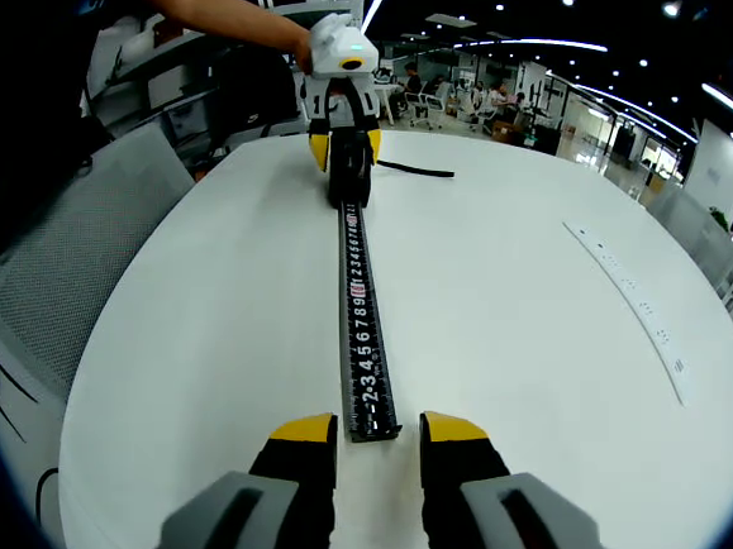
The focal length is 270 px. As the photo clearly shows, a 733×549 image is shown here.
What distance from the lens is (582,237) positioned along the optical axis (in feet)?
0.935

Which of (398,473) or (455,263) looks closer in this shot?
(398,473)

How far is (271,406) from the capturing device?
13.7 centimetres

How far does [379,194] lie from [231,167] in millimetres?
314

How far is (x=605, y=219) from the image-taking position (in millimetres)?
346

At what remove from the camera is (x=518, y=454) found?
0.111 m

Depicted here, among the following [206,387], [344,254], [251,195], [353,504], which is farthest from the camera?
[251,195]

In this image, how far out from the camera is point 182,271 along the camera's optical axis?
0.731ft

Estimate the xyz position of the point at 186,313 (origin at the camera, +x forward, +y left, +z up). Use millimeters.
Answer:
(186, 151, -30)

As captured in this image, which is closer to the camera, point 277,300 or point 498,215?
point 277,300

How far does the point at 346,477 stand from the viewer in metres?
0.109

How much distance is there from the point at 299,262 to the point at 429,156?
35.8 cm

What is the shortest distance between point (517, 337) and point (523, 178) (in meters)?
0.385

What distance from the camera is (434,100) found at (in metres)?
3.806

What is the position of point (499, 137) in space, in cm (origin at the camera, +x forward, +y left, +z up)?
(375.5, -222.7, 239.8)

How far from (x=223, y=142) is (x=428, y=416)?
1.258m

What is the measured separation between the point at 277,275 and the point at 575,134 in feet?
20.182

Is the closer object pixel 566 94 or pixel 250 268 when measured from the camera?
pixel 250 268

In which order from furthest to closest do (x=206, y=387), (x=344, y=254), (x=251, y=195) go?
(x=251, y=195) > (x=344, y=254) > (x=206, y=387)

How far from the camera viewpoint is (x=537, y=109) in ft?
11.742

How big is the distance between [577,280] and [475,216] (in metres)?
0.142

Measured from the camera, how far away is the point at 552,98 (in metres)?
3.554

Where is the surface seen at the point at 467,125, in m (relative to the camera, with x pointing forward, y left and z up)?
(4.242, -1.855, 2.841)
